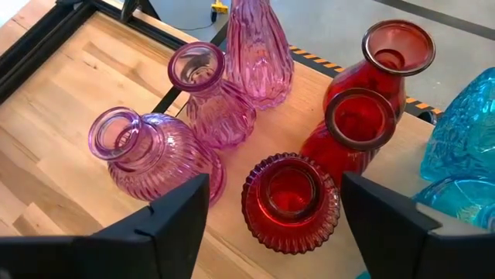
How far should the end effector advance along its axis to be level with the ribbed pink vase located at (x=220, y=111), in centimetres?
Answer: I'd say 9.8cm.
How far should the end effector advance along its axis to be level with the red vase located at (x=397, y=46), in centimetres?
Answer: I'd say 7.8cm.
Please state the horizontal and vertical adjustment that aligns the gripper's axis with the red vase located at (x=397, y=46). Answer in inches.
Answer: It's 3.3in to the right and 2.2in up in the gripper's frame.
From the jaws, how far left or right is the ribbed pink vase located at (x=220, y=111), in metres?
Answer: 0.036m to the left or so.
